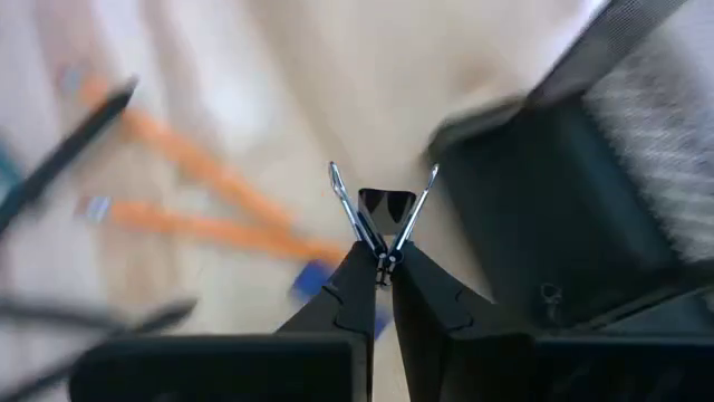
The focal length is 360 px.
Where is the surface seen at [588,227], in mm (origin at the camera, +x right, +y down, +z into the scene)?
(131, 15, 202)

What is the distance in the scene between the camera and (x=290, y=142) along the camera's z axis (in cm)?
21.9

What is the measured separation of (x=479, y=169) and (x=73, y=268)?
23.8 centimetres

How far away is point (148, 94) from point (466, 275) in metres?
0.22

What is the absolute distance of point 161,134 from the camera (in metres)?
0.22

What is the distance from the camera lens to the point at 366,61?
0.23 m

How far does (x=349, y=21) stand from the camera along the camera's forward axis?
24.0 cm

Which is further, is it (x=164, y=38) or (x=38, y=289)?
(x=164, y=38)

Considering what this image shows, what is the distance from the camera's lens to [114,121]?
22.4cm

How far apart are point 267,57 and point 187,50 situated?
53 mm

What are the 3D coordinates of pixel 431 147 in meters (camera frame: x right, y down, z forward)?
(0.045, -0.031, 0.217)

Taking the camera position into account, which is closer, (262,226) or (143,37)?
(262,226)

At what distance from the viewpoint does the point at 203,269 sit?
0.20 meters

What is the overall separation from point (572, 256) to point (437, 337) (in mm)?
172

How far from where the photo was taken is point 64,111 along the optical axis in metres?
0.23

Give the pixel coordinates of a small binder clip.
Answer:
(386, 206)

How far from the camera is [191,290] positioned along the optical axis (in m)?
0.20
